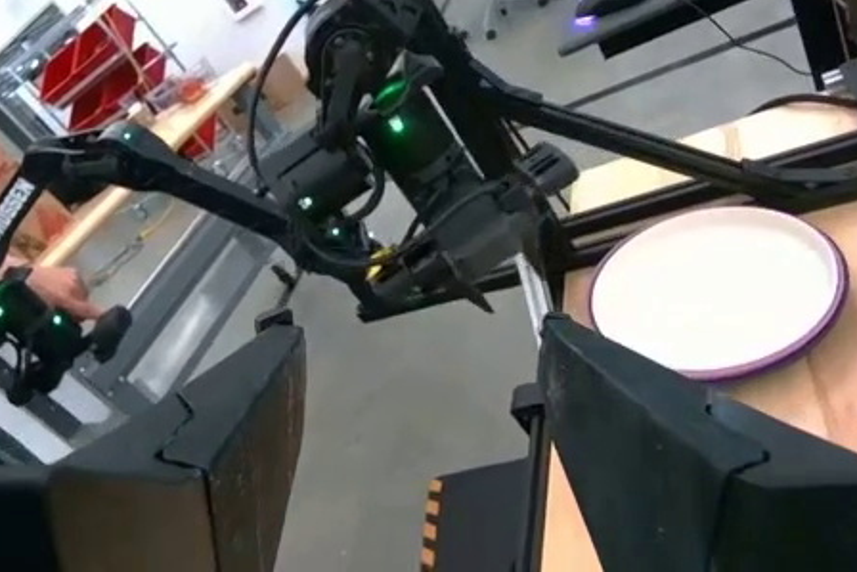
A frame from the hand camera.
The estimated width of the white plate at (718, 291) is 20.6cm.
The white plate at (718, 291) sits 54.9cm from the camera.
